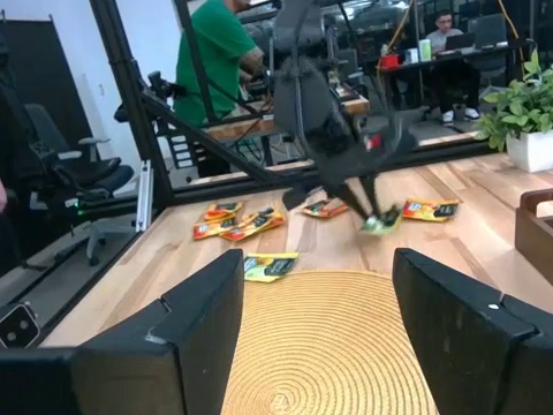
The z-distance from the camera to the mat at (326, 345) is 33.0 centimeters.
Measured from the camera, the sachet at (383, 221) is 49.4 centimeters away.
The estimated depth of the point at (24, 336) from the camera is 40.6 centimeters.
